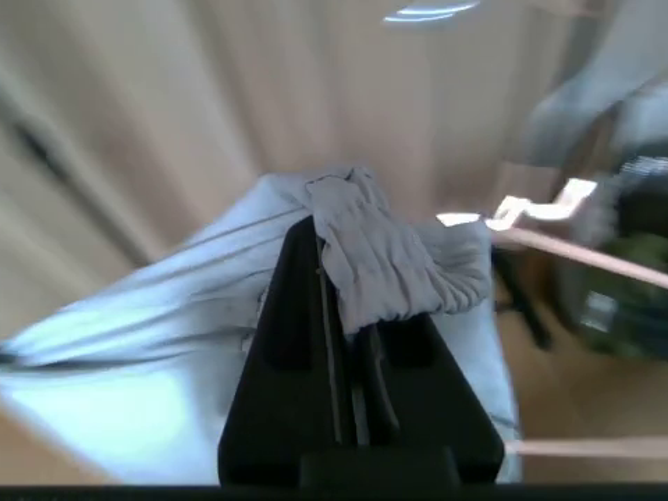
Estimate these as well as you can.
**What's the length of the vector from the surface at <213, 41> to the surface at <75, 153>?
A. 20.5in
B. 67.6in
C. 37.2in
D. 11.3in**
D. 11.3in

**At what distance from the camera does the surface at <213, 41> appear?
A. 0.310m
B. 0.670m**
B. 0.670m

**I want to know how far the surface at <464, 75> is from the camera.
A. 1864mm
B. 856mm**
B. 856mm

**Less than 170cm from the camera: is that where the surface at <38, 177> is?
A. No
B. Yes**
B. Yes

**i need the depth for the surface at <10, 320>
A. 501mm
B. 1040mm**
B. 1040mm

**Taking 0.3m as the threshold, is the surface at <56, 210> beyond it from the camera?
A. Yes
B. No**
A. Yes

